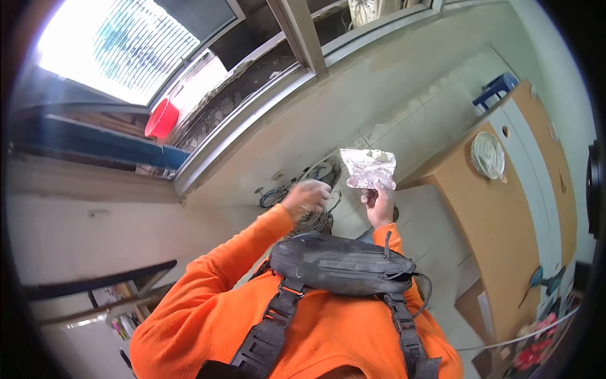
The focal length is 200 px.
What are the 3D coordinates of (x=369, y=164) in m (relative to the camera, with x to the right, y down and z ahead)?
(0.180, -0.068, 0.522)

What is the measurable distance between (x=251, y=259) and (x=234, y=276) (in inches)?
1.96

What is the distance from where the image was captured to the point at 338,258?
0.270 meters

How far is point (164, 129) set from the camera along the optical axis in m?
1.553

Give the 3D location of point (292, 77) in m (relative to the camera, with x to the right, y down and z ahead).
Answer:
(-0.043, -0.373, 0.576)

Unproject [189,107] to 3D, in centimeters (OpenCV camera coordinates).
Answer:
(-136.9, -96.4, 186.5)

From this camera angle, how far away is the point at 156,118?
159.9 centimetres

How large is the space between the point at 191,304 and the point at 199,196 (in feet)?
1.867

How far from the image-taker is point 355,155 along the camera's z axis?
21.02 inches

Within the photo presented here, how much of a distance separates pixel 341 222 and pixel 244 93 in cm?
145.4

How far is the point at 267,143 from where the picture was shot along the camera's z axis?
2.423 feet

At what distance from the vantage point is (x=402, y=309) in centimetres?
21.0

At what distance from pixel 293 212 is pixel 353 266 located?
0.201 metres

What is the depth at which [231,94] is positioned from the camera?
1.634m

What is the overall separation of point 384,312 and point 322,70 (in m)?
0.659

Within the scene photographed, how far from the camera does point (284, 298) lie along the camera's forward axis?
199 millimetres

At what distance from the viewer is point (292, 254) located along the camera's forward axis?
24.8cm
